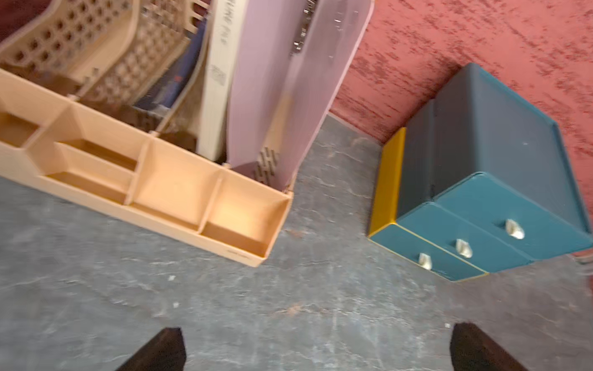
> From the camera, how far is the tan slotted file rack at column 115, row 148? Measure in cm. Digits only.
34.3
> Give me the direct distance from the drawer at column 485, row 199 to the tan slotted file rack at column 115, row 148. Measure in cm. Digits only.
43.0
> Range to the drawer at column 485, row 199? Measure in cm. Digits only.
30.6
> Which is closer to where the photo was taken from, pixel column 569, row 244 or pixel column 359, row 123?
pixel column 569, row 244
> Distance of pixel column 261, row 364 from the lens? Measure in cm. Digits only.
34.0
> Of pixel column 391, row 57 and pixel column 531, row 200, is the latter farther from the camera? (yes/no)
no
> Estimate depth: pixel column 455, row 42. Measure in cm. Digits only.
41.7
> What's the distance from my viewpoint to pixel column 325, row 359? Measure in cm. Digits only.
36.7
